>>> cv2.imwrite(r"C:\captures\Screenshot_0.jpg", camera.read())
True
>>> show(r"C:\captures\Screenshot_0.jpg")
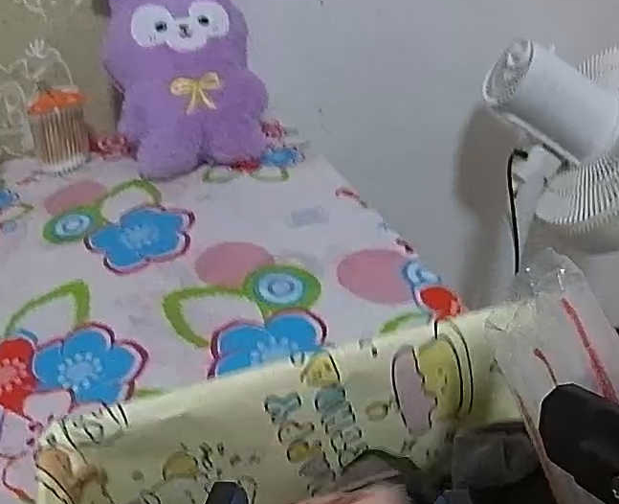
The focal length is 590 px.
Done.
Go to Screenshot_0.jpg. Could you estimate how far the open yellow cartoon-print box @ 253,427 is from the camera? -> Around 17.7 cm.
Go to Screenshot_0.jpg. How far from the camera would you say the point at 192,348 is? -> Around 33.1 cm.
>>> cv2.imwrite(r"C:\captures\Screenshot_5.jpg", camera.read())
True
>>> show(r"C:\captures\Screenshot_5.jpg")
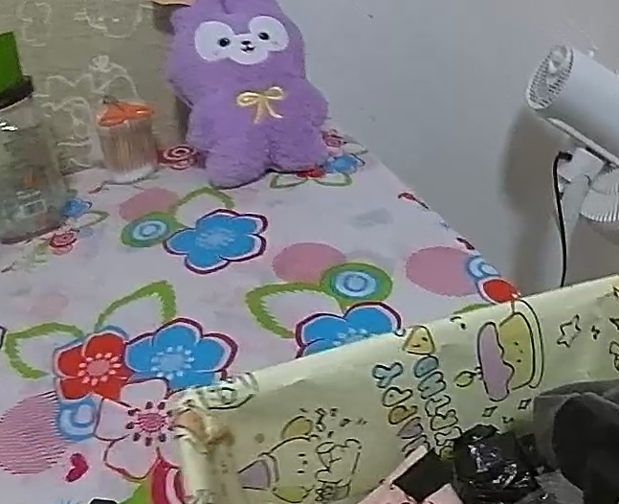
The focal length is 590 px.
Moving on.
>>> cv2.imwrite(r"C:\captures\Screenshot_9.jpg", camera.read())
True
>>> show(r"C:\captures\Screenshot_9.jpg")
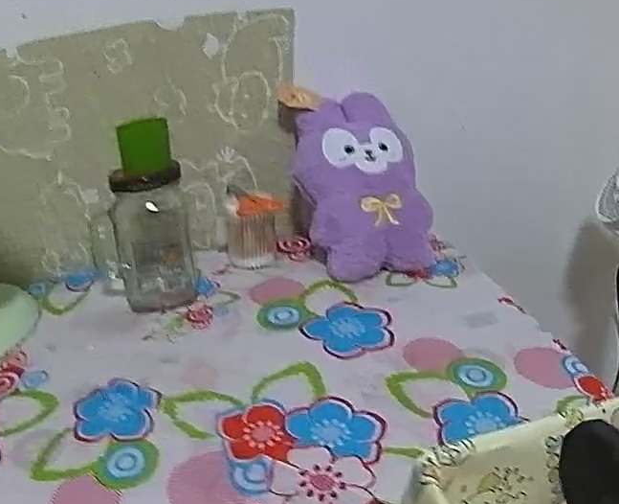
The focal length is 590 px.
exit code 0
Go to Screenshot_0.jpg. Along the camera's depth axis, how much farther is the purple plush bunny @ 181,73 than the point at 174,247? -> Around 7.6 cm.
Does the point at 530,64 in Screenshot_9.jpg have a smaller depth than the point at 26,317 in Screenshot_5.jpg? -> No.
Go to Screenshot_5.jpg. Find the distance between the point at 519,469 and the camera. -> Around 18.9 cm.
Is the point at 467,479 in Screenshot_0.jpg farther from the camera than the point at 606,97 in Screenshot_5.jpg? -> No.
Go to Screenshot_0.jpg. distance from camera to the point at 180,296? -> Around 37.2 cm.
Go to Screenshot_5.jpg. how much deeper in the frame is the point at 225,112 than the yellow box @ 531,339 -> Around 31.0 cm.
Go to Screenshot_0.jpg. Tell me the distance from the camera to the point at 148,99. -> Around 49.6 cm.
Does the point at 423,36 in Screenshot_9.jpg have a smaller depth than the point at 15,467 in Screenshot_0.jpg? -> No.
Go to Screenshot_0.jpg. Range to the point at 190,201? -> Around 47.9 cm.
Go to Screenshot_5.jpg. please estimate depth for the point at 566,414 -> Around 11.6 cm.
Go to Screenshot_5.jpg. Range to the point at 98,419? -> Around 31.6 cm.
